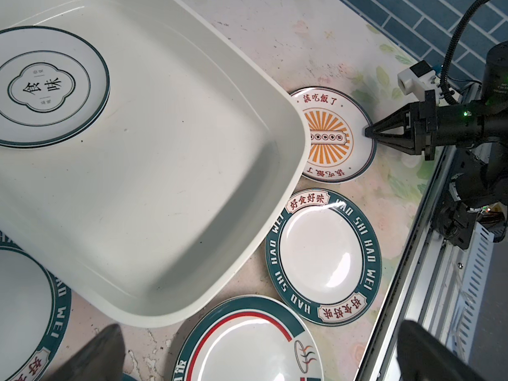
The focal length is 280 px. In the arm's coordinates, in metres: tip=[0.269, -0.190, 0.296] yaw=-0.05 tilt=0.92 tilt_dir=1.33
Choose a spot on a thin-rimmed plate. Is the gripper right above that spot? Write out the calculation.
Thin-rimmed plate: at (249, 351)
Where the gripper would land: (200, 319)
Error right in the image ~ 0.064 m
Error up in the image ~ -0.034 m
Image right, in the arm's axes = (cos(yaw), sin(yaw)) = (cos(-0.05), sin(-0.05)) = (0.999, -0.050)
Image up, in the arm's axes = (-sin(yaw), cos(yaw)) = (0.050, 0.999)
Move = error right * image right + error up * image up = 0.064 * (0.999, -0.050) + (-0.034) * (0.050, 0.999) = (0.062, -0.037) m
Target = tip + move = (0.269, -0.190) + (0.062, -0.037) = (0.331, -0.227) m
Length of the move = sqrt(0.062**2 + (-0.037)**2) = 0.072 m
Lined up (within 0.02 m)? 0.072 >= 0.02, so no
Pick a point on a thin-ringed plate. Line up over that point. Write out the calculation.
Thin-ringed plate: at (343, 150)
Where the gripper would land: (200, 319)
Error right in the image ~ 0.231 m
Error up in the image ~ 0.249 m
Image right, in the arm's axes = (cos(yaw), sin(yaw)) = (cos(-0.05), sin(-0.05)) = (0.999, -0.050)
Image up, in the arm's axes = (-sin(yaw), cos(yaw)) = (0.050, 0.999)
Move = error right * image right + error up * image up = 0.231 * (0.999, -0.050) + 0.249 * (0.050, 0.999) = (0.243, 0.237) m
Target = tip + move = (0.269, -0.190) + (0.243, 0.237) = (0.512, 0.047) m
Length of the move = sqrt(0.243**2 + 0.237**2) = 0.339 m
Lined up to begin with (within 0.02 m)? 0.339 >= 0.02, so no
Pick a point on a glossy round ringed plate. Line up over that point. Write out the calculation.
Glossy round ringed plate: at (321, 244)
Where the gripper would land: (200, 319)
Error right in the image ~ 0.174 m
Error up in the image ~ 0.093 m
Image right, in the arm's axes = (cos(yaw), sin(yaw)) = (cos(-0.05), sin(-0.05)) = (0.999, -0.050)
Image up, in the arm's axes = (-sin(yaw), cos(yaw)) = (0.050, 0.999)
Move = error right * image right + error up * image up = 0.174 * (0.999, -0.050) + 0.093 * (0.050, 0.999) = (0.178, 0.084) m
Target = tip + move = (0.269, -0.190) + (0.178, 0.084) = (0.447, -0.106) m
Length of the move = sqrt(0.178**2 + 0.084**2) = 0.197 m
Lined up to begin with (within 0.02 m)? 0.197 >= 0.02, so no
